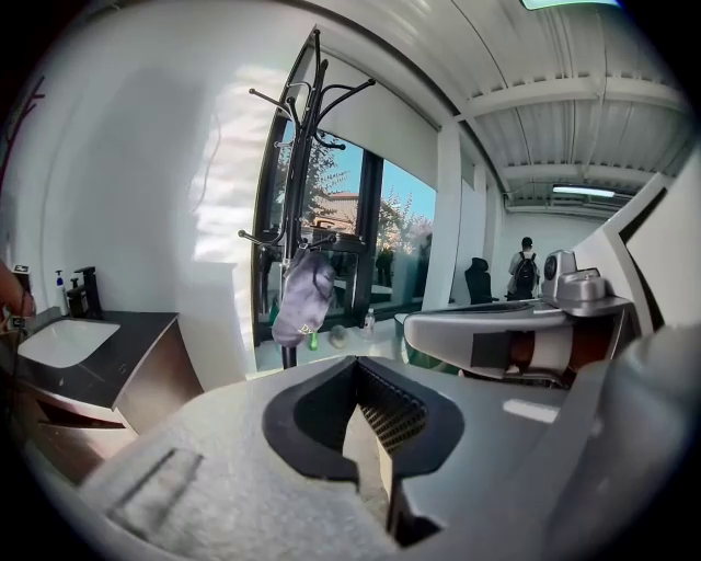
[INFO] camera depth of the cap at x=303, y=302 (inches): 14.6
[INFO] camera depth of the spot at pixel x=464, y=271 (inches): 74.7
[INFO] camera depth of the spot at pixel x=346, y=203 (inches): 42.9
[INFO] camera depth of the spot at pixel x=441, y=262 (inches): 60.4
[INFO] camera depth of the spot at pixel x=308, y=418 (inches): 2.4
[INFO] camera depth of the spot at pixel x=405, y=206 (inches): 53.2
